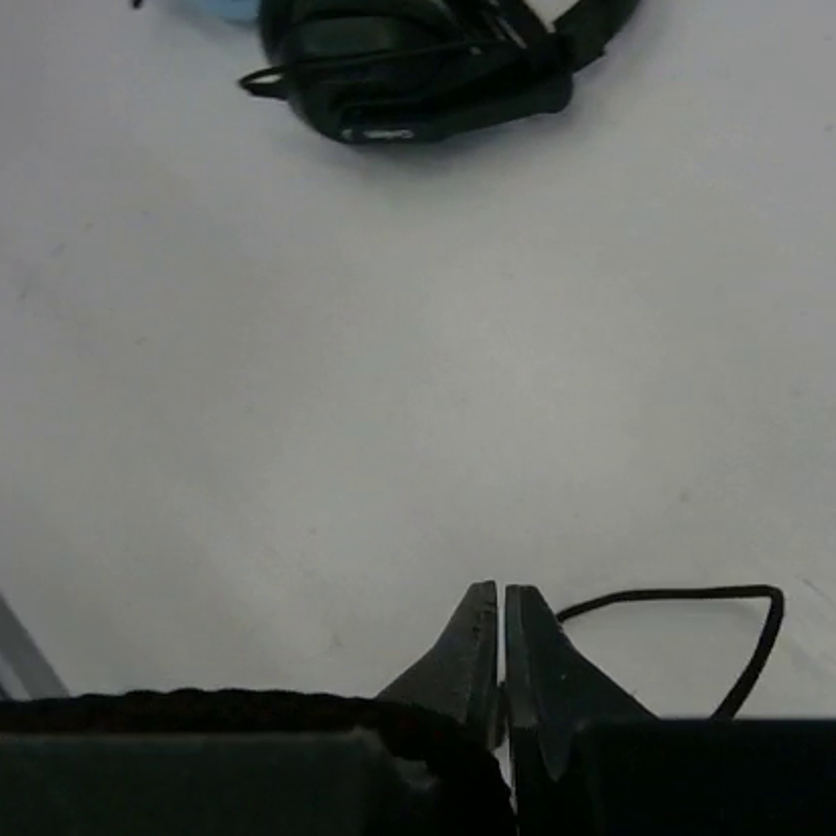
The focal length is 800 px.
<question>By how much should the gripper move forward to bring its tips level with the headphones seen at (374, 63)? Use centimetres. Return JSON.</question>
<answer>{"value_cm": 30.3}</answer>
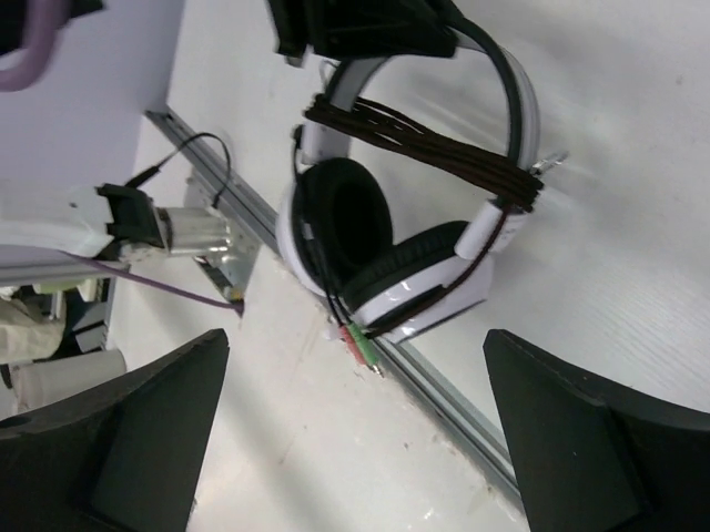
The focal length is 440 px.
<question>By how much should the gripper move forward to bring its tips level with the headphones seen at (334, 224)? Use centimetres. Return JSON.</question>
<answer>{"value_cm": 13.4}</answer>
